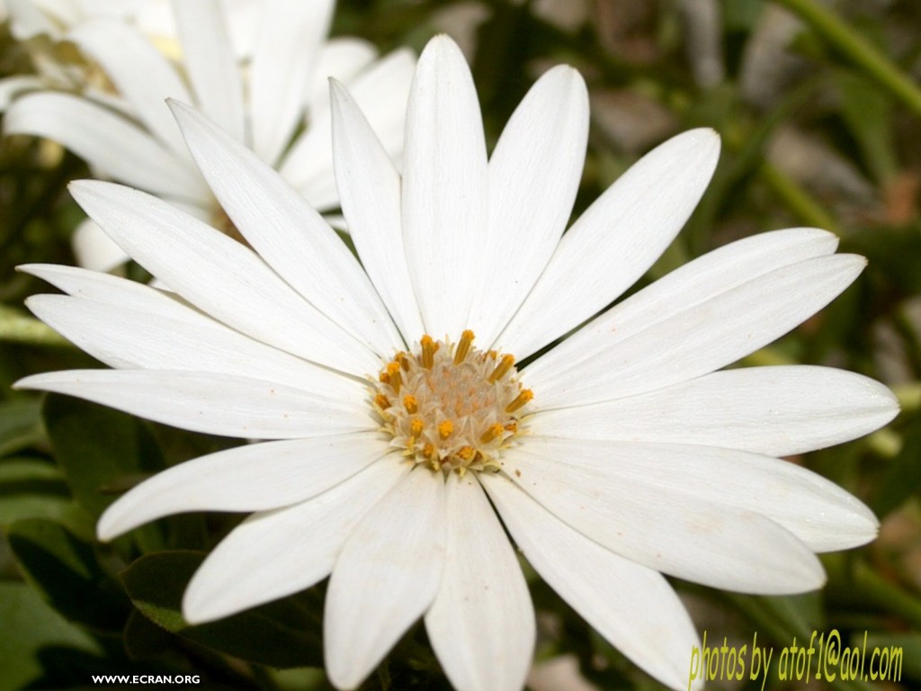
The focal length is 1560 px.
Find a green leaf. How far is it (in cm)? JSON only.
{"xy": [228, 634], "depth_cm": 12.9}
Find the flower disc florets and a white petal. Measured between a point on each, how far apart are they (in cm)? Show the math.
Flower disc florets: pixel (451, 405), depth: about 14.7 cm
White petal: pixel (737, 412), depth: about 13.2 cm
Difference in the image plane: about 2.4 cm
Depth difference = 14.7 - 13.2 = 1.5 cm
Straight-line distance = sqrt(difference in the image plane^2 + depth difference^2) = sqrt(2.4^2 + 1.5^2) = 2.8 cm
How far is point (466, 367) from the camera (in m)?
0.150
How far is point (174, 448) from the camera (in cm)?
14.5
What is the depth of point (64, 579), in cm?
14.2
